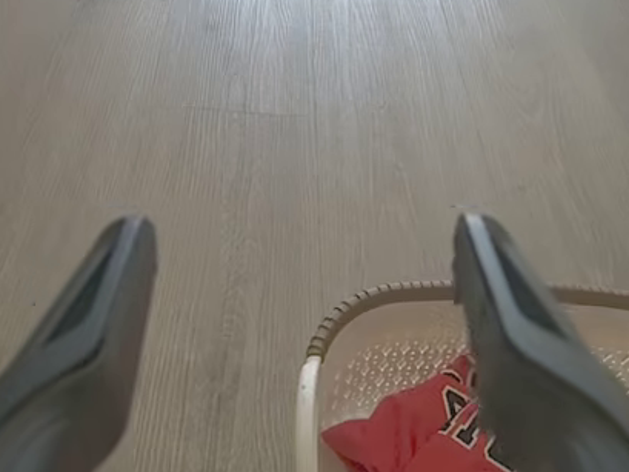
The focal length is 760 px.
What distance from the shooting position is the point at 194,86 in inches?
33.34

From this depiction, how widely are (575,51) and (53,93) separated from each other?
25.63 inches

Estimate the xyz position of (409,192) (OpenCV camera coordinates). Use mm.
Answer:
(94, -44, 756)

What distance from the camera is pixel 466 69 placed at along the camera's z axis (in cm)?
91.6

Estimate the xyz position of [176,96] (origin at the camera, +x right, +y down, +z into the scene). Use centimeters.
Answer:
(-15.6, -15.7, 83.3)

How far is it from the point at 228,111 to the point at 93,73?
0.556ft

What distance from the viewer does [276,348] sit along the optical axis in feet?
2.051

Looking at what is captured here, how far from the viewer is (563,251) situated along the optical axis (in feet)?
2.366

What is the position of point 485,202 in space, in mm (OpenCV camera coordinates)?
(170, -35, 757)

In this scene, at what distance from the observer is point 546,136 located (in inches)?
33.00

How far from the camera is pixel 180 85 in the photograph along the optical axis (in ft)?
2.787

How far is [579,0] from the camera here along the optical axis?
1.057m

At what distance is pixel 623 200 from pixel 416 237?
0.236 metres

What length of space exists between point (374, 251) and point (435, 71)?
310mm

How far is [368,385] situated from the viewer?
1.638 feet

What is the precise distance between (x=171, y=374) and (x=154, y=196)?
7.68 inches

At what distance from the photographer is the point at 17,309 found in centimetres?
63.2
